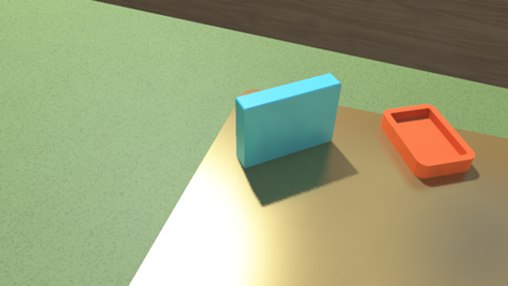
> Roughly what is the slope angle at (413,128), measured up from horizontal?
0°
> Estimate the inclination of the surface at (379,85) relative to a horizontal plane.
0°
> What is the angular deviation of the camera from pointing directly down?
48°
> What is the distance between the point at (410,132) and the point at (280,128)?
11.9 centimeters
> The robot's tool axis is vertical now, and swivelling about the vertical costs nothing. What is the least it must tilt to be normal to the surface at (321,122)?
90°
